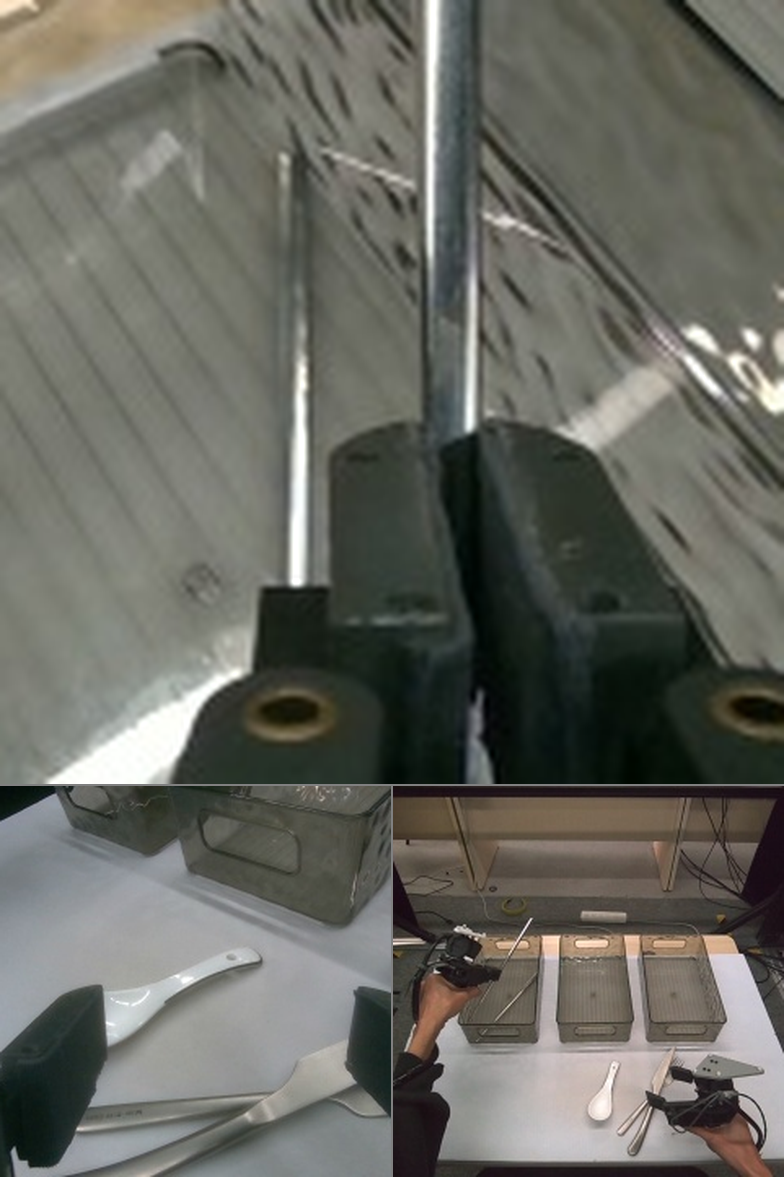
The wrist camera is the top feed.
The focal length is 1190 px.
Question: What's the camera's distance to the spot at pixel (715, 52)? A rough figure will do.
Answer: 22cm.

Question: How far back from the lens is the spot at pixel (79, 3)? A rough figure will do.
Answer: 28cm.

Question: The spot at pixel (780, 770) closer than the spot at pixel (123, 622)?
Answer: Yes.

